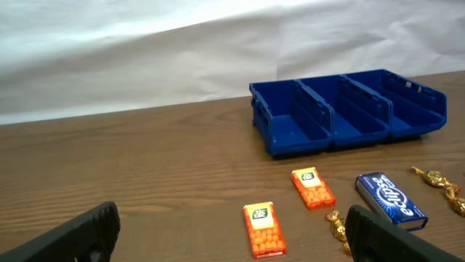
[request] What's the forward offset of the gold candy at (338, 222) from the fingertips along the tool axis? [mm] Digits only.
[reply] 136
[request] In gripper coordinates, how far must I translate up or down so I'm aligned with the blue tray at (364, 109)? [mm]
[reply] down 81
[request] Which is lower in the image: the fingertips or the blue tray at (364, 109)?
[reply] the fingertips
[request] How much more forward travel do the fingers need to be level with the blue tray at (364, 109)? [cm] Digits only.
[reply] 34.4
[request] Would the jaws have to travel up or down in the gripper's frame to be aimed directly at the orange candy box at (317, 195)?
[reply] down
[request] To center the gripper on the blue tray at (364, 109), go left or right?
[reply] right
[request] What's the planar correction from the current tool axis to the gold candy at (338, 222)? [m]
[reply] right 0.122 / down 0.144
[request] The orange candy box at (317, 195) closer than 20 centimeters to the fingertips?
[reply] no
